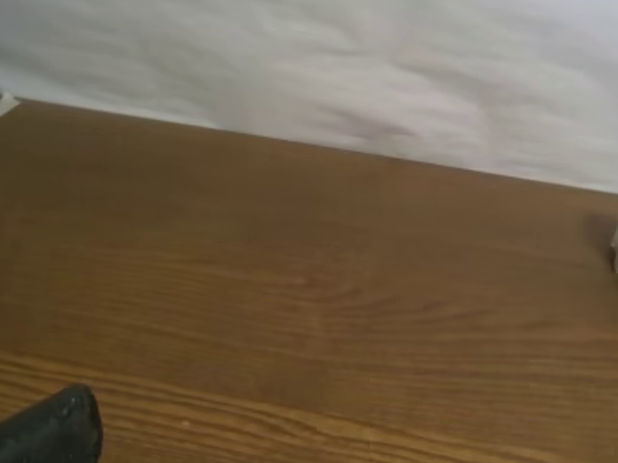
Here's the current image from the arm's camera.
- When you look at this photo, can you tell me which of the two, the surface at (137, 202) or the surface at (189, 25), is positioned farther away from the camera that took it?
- the surface at (189, 25)
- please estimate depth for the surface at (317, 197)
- about 530 millimeters
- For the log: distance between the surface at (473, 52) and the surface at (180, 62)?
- about 332 millimeters
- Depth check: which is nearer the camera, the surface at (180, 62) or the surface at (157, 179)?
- the surface at (157, 179)
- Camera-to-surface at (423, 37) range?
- about 555 millimeters
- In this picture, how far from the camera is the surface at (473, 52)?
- about 550 millimeters
